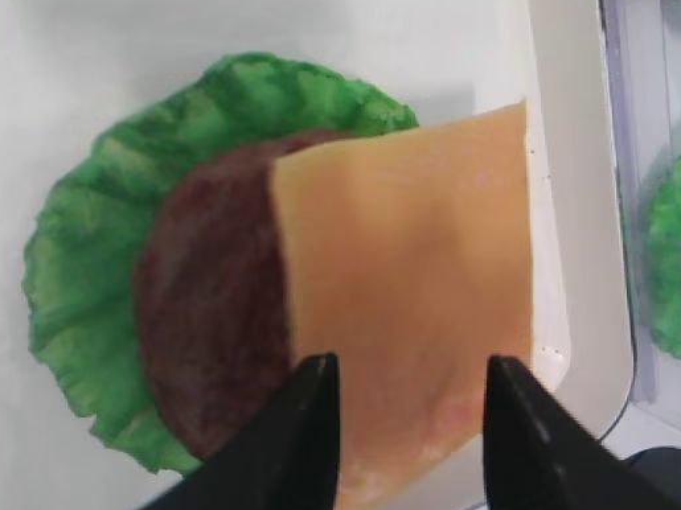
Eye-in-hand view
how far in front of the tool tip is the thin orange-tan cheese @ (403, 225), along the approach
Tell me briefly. About 33 mm.
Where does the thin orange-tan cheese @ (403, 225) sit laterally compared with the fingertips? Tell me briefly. It comes to 2 mm left.
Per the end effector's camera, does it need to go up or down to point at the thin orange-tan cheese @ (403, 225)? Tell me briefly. Move up in the image.
